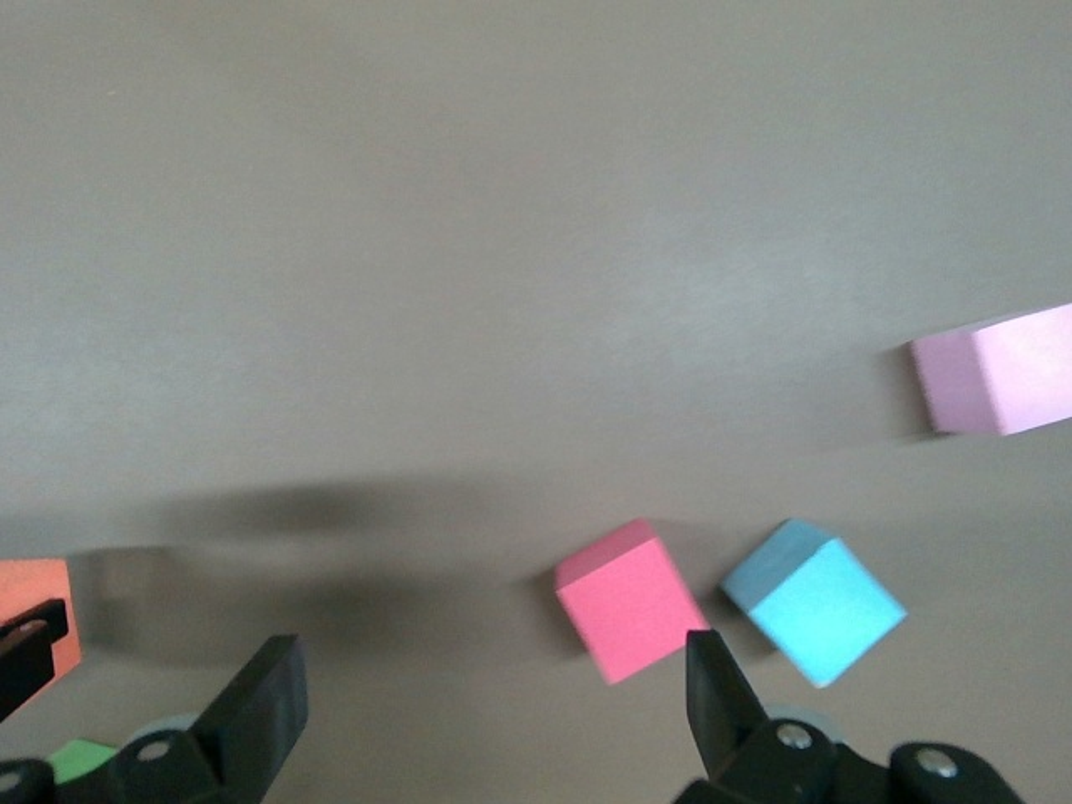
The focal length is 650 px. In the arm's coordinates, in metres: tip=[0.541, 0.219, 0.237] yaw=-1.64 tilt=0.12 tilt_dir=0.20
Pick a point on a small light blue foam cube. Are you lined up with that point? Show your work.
Small light blue foam cube: pixel (801, 587)
Spot straight below the gripper: (531, 499)
Error right in the image ≈ 0.145 m
Error up in the image ≈ -0.040 m
Image right, in the arm's axes = (cos(yaw), sin(yaw)) = (cos(-1.64), sin(-1.64)) = (-0.069, -0.998)
Image up, in the arm's axes = (-sin(yaw), cos(yaw)) = (0.998, -0.069)
Move = error right × image right + error up × image up = 0.145 × (-0.069, -0.998) + (-0.040) × (0.998, -0.069) = (-0.050, -0.142) m
Goal = tip + move = (0.541, 0.219) + (-0.050, -0.142) = (0.491, 0.077) m
Length of the move = √((-0.050)² + (-0.142)²) = 0.151 m
Lined up (within 0.02 m)? 0.151 ≥ 0.02, so no
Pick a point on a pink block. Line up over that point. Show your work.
Pink block: pixel (623, 593)
Spot straight below the gripper: (531, 499)
Error right in the image ≈ 0.051 m
Error up in the image ≈ -0.043 m
Image right, in the arm's axes = (cos(yaw), sin(yaw)) = (cos(-1.64), sin(-1.64)) = (-0.069, -0.998)
Image up, in the arm's axes = (-sin(yaw), cos(yaw)) = (0.998, -0.069)
Move = error right × image right + error up × image up = 0.051 × (-0.069, -0.998) + (-0.043) × (0.998, -0.069) = (-0.046, -0.048) m
Goal = tip + move = (0.541, 0.219) + (-0.046, -0.048) = (0.495, 0.171) m
Length of the move = √((-0.046)² + (-0.048)²) = 0.066 m
Already lined up (within 0.02 m)? 0.066 ≥ 0.02, so no
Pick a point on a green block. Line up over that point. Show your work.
Green block: pixel (79, 757)
Spot straight below the gripper: (531, 499)
Error right in the image ≈ -0.286 m
Error up in the image ≈ -0.158 m
Image right, in the arm's axes = (cos(yaw), sin(yaw)) = (cos(-1.64), sin(-1.64)) = (-0.069, -0.998)
Image up, in the arm's axes = (-sin(yaw), cos(yaw)) = (0.998, -0.069)
Move = error right × image right + error up × image up = -0.286 × (-0.069, -0.998) + (-0.158) × (0.998, -0.069) = (-0.138, 0.296) m
Goal = tip + move = (0.541, 0.219) + (-0.138, 0.296) = (0.403, 0.515) m
Length of the move = √((-0.138)² + 0.296²) = 0.327 m
Already lined up (within 0.02 m)? 0.327 ≥ 0.02, so no
